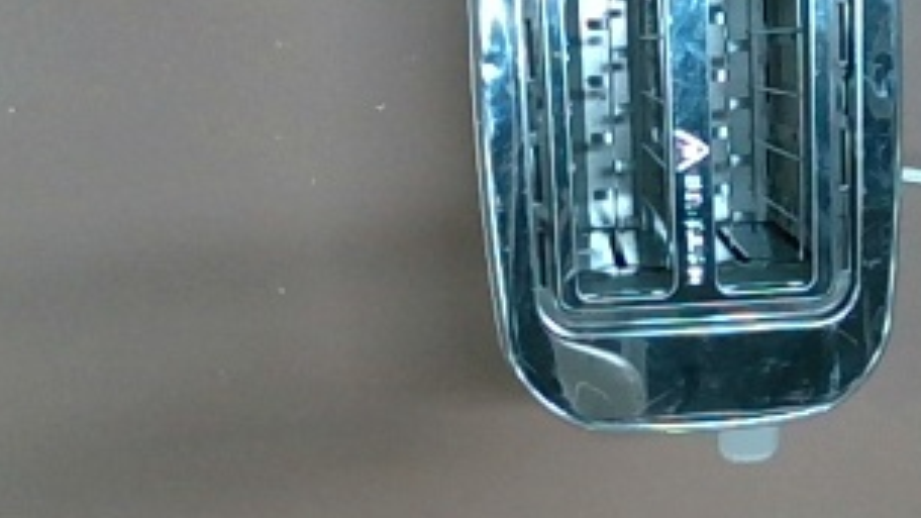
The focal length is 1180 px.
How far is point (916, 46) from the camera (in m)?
0.60
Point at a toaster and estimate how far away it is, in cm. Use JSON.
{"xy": [686, 77], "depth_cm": 42.4}
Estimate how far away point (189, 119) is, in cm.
60.2
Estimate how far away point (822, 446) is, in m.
0.64
